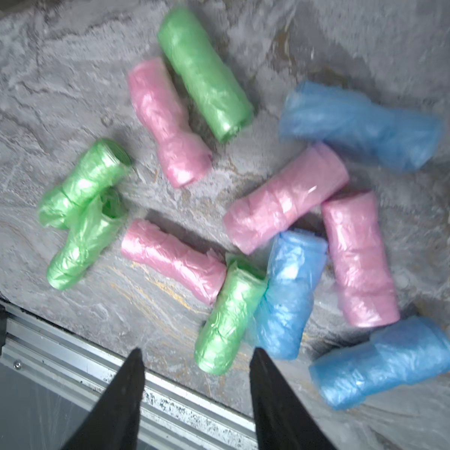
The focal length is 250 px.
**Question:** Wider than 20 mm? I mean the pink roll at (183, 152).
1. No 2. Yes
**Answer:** 2.

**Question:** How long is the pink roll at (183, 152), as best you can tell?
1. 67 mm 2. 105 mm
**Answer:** 2.

